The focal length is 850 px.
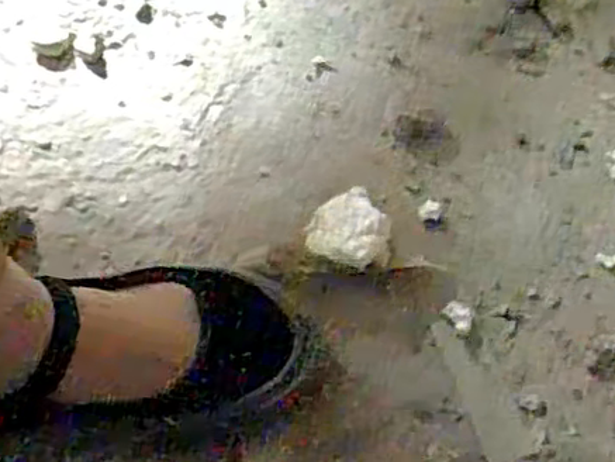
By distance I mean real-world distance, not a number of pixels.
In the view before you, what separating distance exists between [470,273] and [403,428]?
109mm

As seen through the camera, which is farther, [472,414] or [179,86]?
[179,86]

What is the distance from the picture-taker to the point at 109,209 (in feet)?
1.861

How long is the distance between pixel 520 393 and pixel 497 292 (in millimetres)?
66

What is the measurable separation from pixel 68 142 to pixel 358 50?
219 millimetres

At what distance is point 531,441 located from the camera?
19.20 inches

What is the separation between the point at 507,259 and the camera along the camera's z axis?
542mm

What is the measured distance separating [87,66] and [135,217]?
0.431ft

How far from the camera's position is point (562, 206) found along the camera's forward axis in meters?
0.562

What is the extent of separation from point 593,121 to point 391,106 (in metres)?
0.142

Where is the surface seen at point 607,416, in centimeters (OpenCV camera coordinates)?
(17.5, 10.8, 49.2)

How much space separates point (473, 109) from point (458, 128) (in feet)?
0.069

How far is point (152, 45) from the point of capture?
2.077 ft

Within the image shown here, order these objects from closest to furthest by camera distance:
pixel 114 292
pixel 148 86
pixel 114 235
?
pixel 114 292 < pixel 114 235 < pixel 148 86

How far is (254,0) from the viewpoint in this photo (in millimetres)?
656

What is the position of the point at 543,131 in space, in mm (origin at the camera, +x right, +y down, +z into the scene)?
(166, -70, 591)

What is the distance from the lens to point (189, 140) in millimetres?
595

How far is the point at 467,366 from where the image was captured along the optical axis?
1.669ft

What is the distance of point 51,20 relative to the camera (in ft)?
2.096

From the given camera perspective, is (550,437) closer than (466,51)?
Yes

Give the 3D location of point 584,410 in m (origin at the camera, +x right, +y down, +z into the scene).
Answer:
(0.163, 0.106, 0.494)

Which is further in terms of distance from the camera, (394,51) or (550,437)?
(394,51)

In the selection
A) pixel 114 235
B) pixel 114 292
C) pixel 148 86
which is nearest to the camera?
pixel 114 292
